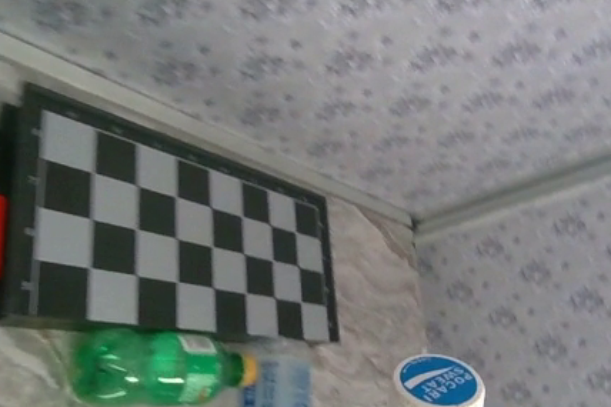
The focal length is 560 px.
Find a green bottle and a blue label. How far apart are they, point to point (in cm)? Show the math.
Green bottle: at (122, 366), depth ≈ 41.0 cm
Blue label: at (436, 380), depth ≈ 17.1 cm
Difference across the image ≈ 19.0 cm
Depth difference = 41.0 - 17.1 = 23.9 cm
Distance = √(difference across the image² + depth difference²) = √(19.0² + 23.9²) = 30.5 cm
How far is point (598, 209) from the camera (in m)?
0.816
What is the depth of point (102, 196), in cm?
44.7
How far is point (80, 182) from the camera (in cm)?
43.6
